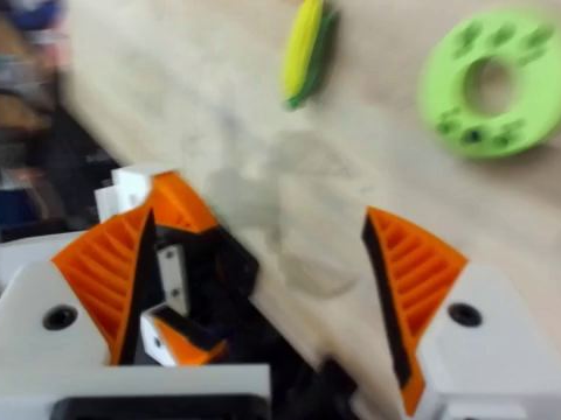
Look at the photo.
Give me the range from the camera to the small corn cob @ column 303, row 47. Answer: roughly 14.3in
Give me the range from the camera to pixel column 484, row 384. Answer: roughly 4.0in
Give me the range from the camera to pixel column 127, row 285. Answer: roughly 5.0in
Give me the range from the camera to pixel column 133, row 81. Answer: roughly 25.7in
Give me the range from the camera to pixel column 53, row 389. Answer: roughly 3.6in
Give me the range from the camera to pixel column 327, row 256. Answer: roughly 17.9in
